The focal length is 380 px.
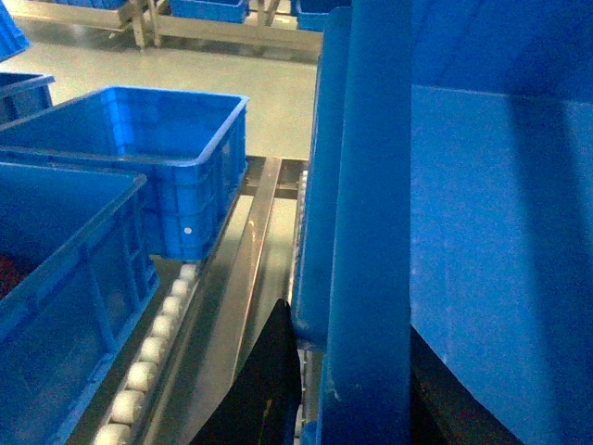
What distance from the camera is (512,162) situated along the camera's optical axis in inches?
10.17

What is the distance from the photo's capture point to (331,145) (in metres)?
0.103

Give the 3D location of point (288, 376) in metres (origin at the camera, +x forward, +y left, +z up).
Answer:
(0.074, 0.003, -0.029)

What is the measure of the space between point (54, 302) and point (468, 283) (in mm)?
321

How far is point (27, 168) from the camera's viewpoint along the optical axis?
0.454 m

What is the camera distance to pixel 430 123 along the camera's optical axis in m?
0.268

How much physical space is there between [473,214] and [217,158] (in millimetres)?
440

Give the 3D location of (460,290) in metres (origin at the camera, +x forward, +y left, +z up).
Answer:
(0.228, -0.094, -0.036)

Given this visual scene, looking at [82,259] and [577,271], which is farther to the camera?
[82,259]

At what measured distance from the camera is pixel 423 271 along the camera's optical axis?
0.244 meters

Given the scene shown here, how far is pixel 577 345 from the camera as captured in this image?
23.7 centimetres

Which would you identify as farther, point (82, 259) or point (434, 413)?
point (82, 259)

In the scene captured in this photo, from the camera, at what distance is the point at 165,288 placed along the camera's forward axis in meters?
0.562

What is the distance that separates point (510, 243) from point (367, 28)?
201mm

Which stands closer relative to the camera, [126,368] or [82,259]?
[82,259]

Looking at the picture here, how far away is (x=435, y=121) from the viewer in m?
0.268

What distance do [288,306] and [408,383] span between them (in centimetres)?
3.5
